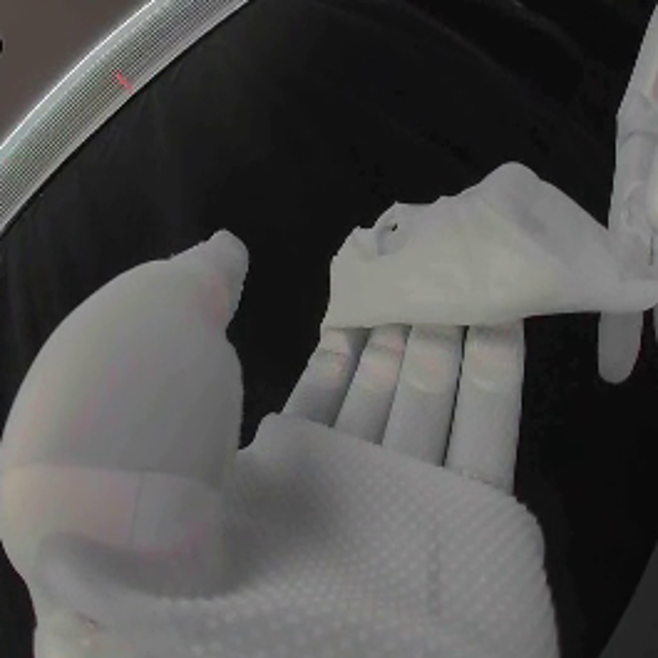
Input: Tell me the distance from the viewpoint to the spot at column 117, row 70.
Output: around 92.8 cm
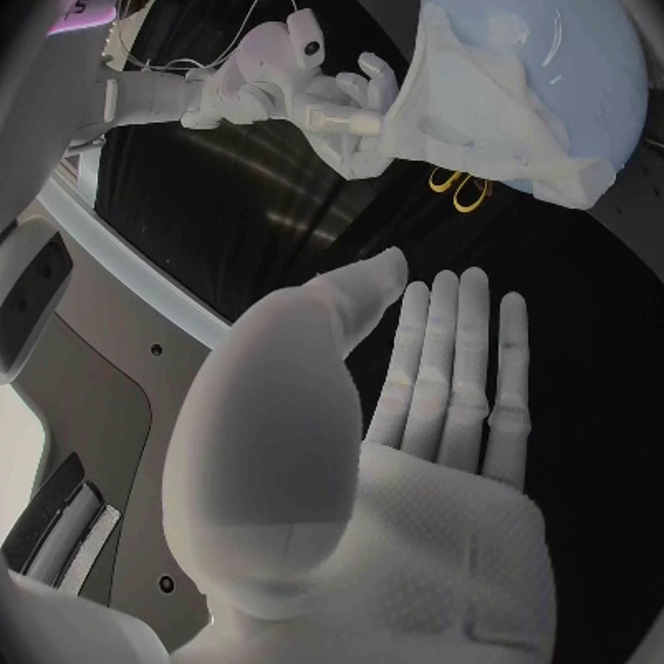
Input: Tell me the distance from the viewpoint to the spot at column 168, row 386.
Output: around 116.2 cm
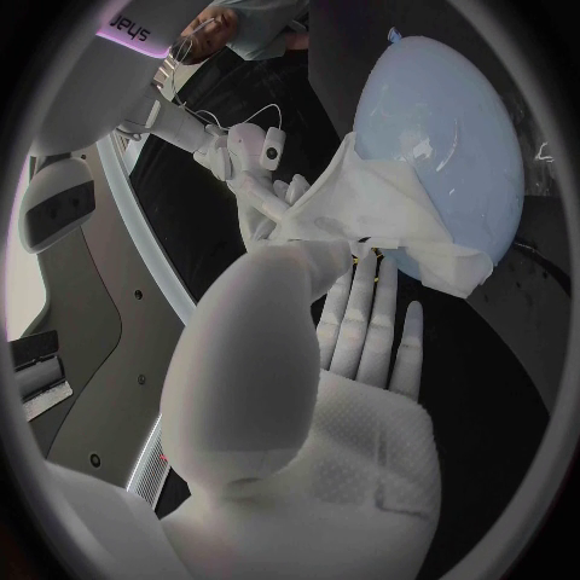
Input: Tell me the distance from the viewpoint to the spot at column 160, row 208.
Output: around 114.4 cm
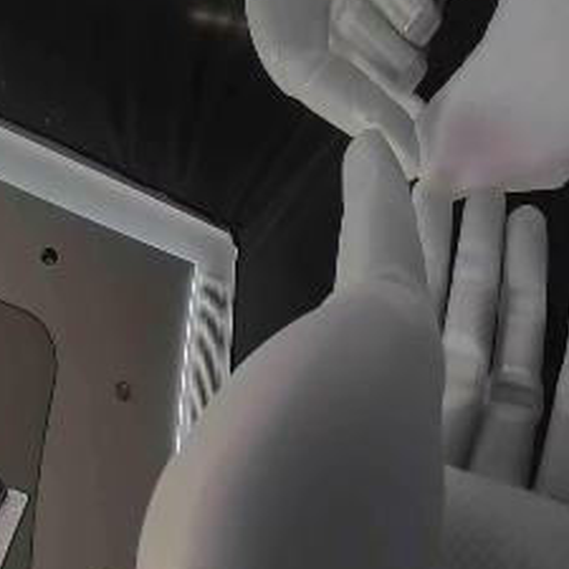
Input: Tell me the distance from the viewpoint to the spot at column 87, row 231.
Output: around 147.4 cm
